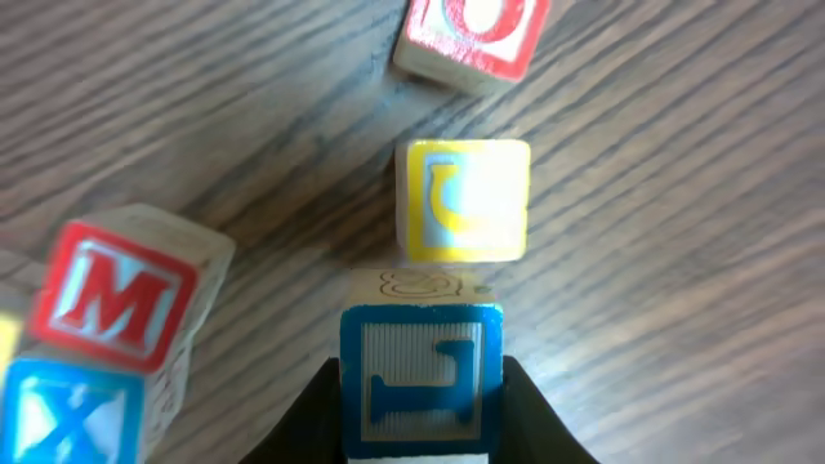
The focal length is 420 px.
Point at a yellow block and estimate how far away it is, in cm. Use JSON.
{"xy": [464, 199], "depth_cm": 10.2}
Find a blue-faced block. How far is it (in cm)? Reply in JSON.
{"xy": [422, 375], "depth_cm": 7.6}
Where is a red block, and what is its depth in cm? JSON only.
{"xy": [473, 32], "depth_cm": 9.5}
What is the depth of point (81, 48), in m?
0.113
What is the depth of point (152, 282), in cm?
9.7
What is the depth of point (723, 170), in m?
0.143
